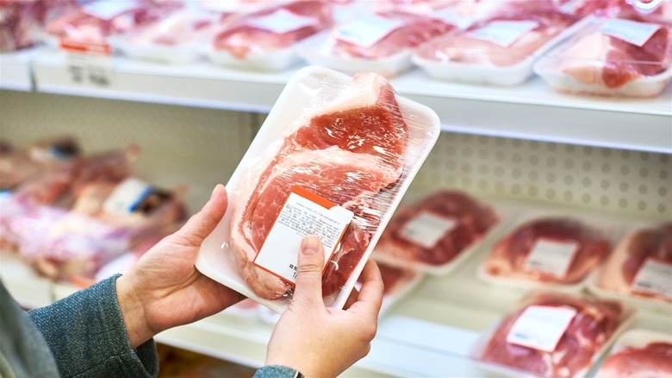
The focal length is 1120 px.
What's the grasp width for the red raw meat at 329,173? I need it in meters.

0.113 meters

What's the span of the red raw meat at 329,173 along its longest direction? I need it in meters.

0.218 meters

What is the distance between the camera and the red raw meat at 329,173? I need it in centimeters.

101.1 centimeters

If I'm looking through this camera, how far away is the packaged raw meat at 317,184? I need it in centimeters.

100.2 centimeters

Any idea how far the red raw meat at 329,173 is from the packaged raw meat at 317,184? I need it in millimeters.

17 millimeters

